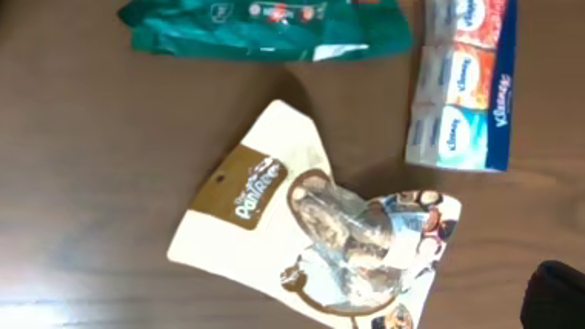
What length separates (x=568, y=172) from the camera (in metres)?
0.534

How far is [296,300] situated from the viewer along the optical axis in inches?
17.64

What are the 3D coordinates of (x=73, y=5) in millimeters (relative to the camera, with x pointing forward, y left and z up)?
(386, 179, 130)

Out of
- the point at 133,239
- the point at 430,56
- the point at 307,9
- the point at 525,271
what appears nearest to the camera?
the point at 307,9

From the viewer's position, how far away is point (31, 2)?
377 mm

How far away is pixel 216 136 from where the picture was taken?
0.426 m

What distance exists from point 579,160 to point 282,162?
330 millimetres

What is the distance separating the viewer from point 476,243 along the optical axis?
1.656 feet

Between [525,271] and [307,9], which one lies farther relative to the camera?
[525,271]

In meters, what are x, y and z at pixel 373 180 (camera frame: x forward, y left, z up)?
(0.470, -0.073, -0.014)

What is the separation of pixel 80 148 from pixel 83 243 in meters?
0.077

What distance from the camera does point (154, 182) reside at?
0.412 metres

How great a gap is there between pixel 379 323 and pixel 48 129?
1.068ft

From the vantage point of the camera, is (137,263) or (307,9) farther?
(137,263)

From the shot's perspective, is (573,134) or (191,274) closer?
(191,274)

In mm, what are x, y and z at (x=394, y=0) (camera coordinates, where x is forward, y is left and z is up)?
(435, -89, 144)

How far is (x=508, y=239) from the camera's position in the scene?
515 mm

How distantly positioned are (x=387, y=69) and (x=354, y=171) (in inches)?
3.95

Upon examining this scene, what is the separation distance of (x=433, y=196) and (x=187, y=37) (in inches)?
9.57

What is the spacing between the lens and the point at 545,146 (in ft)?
1.723

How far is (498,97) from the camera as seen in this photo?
0.437 meters

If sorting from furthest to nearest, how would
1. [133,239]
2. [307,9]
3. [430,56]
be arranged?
[430,56]
[133,239]
[307,9]

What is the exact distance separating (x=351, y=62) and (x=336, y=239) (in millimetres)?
160
